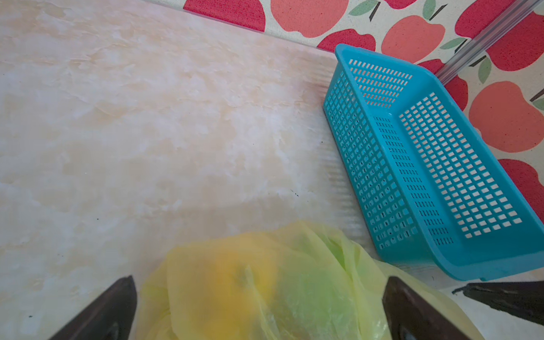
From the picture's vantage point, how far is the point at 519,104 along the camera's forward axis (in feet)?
2.213

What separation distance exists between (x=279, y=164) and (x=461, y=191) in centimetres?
34.2

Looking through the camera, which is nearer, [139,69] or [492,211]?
[139,69]

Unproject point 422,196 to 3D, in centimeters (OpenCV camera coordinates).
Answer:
(27.7, 4.3, 49.6)

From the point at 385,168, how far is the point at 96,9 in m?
0.495

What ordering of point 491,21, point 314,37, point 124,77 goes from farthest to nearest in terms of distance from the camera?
point 491,21 > point 314,37 > point 124,77

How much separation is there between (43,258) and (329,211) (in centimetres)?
33.0

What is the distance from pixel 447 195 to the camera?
0.497 meters

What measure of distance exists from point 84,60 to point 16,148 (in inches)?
5.69

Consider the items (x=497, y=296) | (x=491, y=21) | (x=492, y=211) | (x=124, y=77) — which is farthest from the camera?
(x=491, y=21)

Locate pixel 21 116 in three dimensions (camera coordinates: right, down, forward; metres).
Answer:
(-0.279, -0.056, 0.265)

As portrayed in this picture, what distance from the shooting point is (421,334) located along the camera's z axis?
7.8cm

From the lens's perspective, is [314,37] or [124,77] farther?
[314,37]

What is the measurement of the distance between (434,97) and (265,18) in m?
0.392

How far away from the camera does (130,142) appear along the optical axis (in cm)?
30.5

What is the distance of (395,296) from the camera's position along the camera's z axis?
0.090 m

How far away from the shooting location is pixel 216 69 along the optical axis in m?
0.428

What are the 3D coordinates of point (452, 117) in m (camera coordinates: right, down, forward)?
(0.341, -0.096, 0.498)

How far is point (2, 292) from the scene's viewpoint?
8.07 inches

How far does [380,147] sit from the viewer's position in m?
0.334

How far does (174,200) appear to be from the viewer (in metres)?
0.297

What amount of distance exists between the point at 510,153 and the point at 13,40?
1.033m
